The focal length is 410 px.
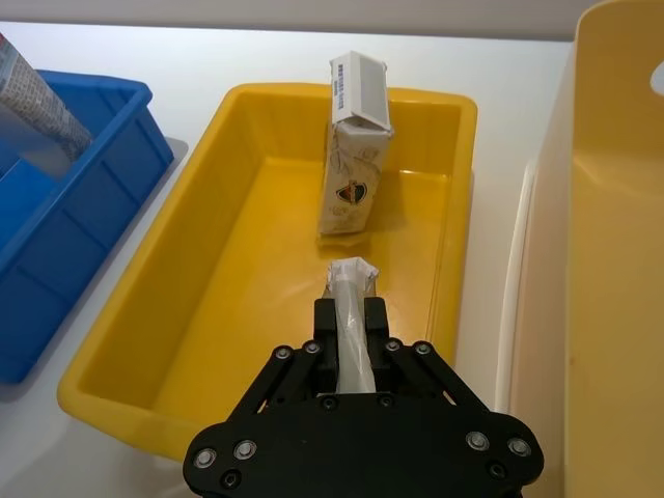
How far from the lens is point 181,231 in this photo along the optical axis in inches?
10.09

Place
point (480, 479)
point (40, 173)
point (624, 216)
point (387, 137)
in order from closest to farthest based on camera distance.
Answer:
point (480, 479), point (387, 137), point (624, 216), point (40, 173)

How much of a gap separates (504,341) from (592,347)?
1.99 inches

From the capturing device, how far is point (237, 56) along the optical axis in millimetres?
448

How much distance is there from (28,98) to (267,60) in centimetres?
23.1

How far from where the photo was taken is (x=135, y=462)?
0.798ft

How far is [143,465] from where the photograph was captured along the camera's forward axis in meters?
0.242

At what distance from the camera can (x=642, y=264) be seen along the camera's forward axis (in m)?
0.268

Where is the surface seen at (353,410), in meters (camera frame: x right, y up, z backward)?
(0.005, -0.045, -0.114)

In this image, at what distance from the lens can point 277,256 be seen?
0.990 ft

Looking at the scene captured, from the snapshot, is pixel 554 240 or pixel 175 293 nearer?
pixel 554 240

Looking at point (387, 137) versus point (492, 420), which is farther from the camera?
point (387, 137)

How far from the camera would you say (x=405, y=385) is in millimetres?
144

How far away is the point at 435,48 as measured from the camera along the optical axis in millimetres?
411

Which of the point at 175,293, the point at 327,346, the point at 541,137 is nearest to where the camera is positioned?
the point at 327,346

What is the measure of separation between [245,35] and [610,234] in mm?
420

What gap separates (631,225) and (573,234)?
0.135 ft

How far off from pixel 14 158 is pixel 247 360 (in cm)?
32.0

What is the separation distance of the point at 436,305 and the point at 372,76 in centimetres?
13.5

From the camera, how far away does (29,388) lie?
0.273 meters

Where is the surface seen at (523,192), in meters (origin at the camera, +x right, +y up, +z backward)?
(0.146, 0.043, -0.314)

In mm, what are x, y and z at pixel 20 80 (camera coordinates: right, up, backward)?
(-216, 116, -278)

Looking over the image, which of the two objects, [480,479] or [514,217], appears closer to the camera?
[480,479]
